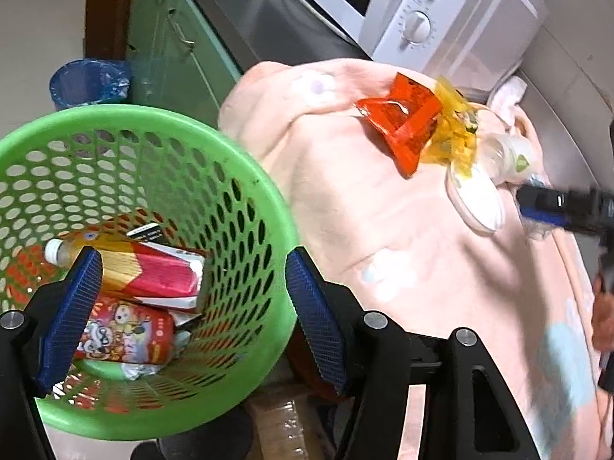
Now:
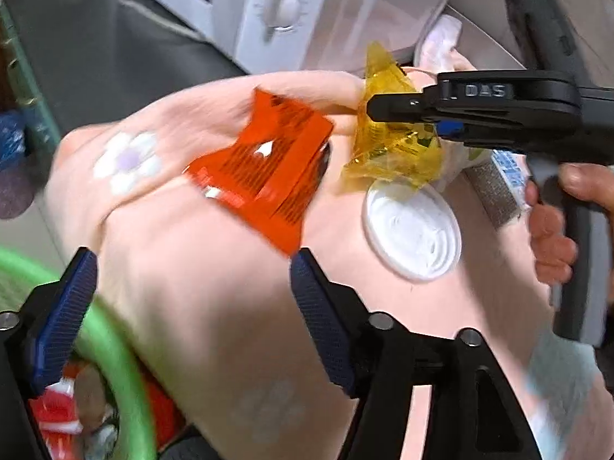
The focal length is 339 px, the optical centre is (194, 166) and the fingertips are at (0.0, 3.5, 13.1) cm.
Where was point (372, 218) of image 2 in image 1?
[451, 179]
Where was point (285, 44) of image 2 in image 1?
[414, 54]
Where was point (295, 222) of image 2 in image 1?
[416, 153]
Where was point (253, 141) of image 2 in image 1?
[396, 99]
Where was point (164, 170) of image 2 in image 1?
[336, 102]
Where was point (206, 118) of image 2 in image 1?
[364, 81]
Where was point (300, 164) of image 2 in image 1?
[422, 121]
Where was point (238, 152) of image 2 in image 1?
[388, 102]
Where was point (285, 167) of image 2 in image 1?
[413, 120]
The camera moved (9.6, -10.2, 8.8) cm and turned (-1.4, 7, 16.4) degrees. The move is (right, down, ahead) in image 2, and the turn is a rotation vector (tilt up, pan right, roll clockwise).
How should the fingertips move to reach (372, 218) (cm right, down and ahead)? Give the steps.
Match in image 1: (451, 179)
Lens distortion: too large to triangulate
Estimated depth: about 22.4 cm
Right of the camera: about 13.2 cm
Down from the camera: about 3.8 cm
Offset = (right, down, depth) - fingertips = (13.2, 3.8, 22.4) - (0.0, 3.5, 13.1) = (13.2, 0.3, 9.3) cm
If I closed now, would that point be between the fingertips? no
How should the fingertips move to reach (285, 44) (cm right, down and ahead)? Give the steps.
Match in image 1: (414, 54)
Lens distortion: too large to triangulate
Estimated depth: about 25.8 cm
Right of the camera: about 7.5 cm
Down from the camera: about -10.0 cm
Offset = (right, down, depth) - fingertips = (7.5, -10.0, 25.8) - (0.0, 3.5, 13.1) = (7.5, -13.5, 12.7) cm
If I closed now, would that point be between the fingertips? no
